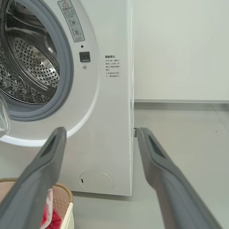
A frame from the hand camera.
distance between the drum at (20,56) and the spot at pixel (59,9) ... 48.8cm
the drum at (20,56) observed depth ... 72.0cm
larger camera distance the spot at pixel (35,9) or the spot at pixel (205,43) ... the spot at pixel (205,43)
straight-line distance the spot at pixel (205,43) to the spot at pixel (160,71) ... 22.4cm
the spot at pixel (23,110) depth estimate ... 47.3cm
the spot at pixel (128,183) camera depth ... 53.2cm
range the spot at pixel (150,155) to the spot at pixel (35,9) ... 36.2cm
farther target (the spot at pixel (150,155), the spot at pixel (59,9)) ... the spot at pixel (59,9)
